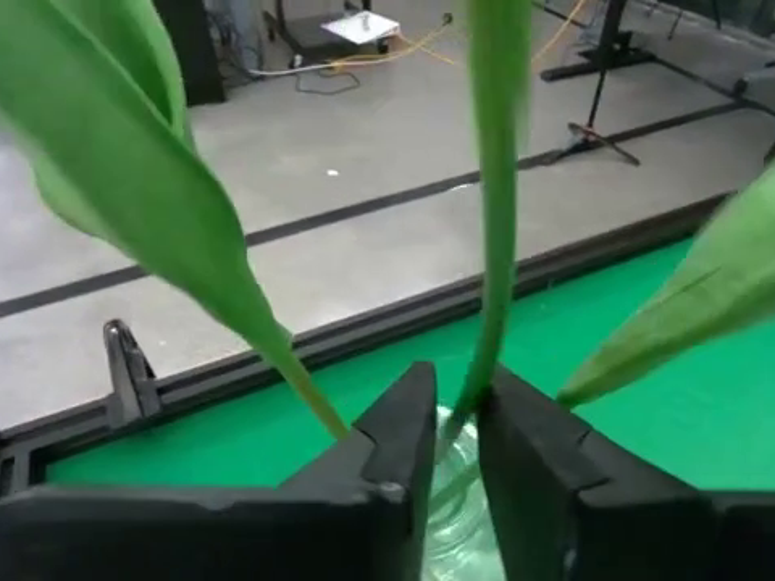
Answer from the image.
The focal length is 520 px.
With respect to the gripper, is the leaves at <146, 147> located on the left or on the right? left
